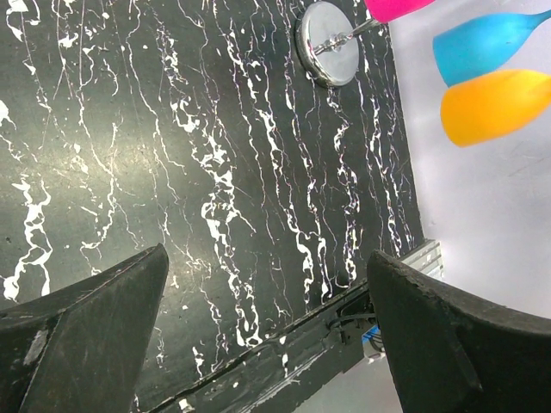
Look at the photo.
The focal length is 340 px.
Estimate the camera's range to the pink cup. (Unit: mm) Roughly 388 mm.
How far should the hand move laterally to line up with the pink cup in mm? Approximately 130 mm right.
